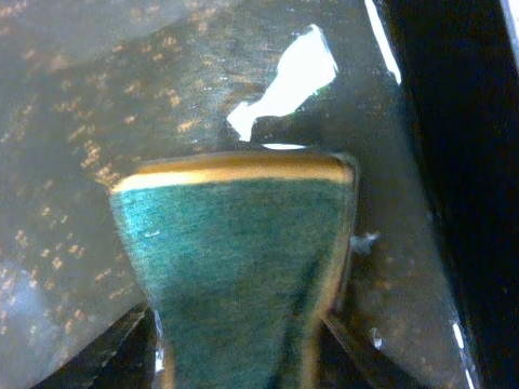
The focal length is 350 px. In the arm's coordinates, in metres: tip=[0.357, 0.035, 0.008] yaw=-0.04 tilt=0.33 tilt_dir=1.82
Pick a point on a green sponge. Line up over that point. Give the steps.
Green sponge: at (235, 220)
Where the gripper would land: (229, 321)
Error right in the image ≈ 0.003 m
Error up in the image ≈ 0.030 m
Image right, in the arm's axes = (cos(yaw), sin(yaw)) = (cos(-0.04), sin(-0.04)) = (0.999, -0.040)
Image up, in the arm's axes = (-sin(yaw), cos(yaw)) = (0.040, 0.999)
Move = error right × image right + error up × image up = 0.003 × (0.999, -0.040) + 0.030 × (0.040, 0.999) = (0.004, 0.030) m
New position = tip + move = (0.357, 0.035) + (0.004, 0.030) = (0.361, 0.065) m
Distance to move = √(0.004² + 0.030²) = 0.030 m
Already lined up (within 0.02 m)? 0.030 ≥ 0.02, so no
